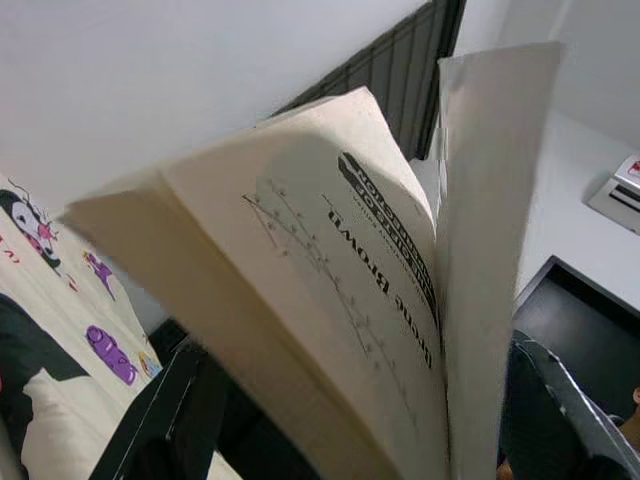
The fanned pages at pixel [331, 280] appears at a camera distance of 7.7 cm.
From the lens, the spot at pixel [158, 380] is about 7.4 cm away.
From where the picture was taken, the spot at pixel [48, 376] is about 40.9 cm away.
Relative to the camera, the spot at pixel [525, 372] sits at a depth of 7.9 cm.
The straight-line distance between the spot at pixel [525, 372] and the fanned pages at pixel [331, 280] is 4.2 cm.
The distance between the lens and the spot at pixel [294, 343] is 6.5 cm.
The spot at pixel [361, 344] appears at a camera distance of 7.4 cm.
